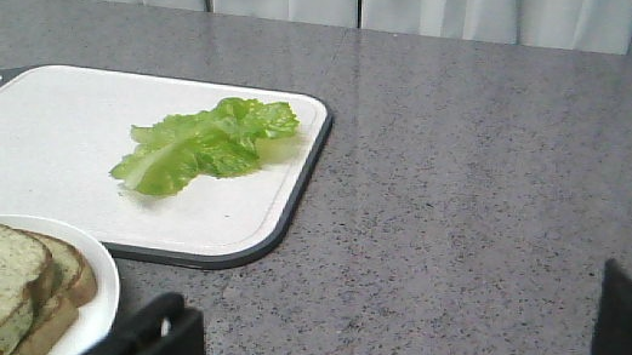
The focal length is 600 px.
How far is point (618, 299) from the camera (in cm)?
10.5
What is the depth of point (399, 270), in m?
0.399
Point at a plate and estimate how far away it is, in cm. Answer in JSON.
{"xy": [92, 324], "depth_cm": 33.3}
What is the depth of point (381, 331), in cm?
35.4
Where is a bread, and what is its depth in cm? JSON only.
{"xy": [26, 259], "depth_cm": 33.0}
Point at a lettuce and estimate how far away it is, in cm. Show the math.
Position in the image: (214, 142)
Opposite edges: (110, 173), (296, 118)
Size in pixels = sqrt((296 - 110)^2 + (173 - 118)^2) = 194 px
Real size: about 14.8 cm
Distance from the camera = focal length * real size / size in pixels = 600 * 14.8 / 194 = 45.8 cm
